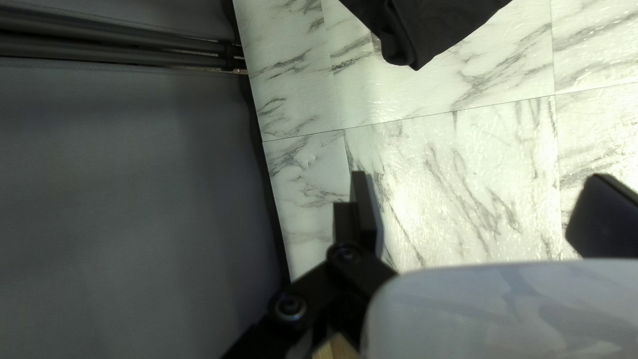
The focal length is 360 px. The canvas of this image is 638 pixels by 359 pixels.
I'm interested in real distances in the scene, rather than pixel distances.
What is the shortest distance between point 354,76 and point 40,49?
400 millimetres

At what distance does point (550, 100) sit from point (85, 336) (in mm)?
635

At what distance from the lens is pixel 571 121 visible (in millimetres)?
490

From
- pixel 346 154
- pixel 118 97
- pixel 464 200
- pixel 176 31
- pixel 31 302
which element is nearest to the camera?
pixel 31 302

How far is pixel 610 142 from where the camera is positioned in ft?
1.577

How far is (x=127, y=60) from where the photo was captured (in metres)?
0.443

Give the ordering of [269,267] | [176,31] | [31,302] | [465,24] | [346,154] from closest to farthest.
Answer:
[31,302]
[465,24]
[176,31]
[346,154]
[269,267]

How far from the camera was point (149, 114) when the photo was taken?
46.9cm

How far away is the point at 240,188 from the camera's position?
626mm

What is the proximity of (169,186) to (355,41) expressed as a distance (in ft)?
1.158

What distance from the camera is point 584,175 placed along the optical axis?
0.501 m

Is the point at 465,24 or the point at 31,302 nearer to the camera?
the point at 31,302

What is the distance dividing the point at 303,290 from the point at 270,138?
0.575 m

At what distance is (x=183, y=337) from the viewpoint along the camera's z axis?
48.7cm

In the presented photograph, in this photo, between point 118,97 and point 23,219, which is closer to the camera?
point 23,219

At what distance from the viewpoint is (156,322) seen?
451 millimetres

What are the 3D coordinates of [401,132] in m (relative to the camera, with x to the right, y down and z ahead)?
(0.129, -0.088, 0.572)

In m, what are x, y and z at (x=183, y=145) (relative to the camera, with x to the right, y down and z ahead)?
(-0.198, -0.062, 0.519)

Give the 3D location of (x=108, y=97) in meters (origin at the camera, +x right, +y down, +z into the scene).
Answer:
(-0.248, -0.106, 0.419)

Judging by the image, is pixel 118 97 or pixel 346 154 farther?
pixel 346 154

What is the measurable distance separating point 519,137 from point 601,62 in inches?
5.08

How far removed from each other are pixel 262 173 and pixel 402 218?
27.2 cm

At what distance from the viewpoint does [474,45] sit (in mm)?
508
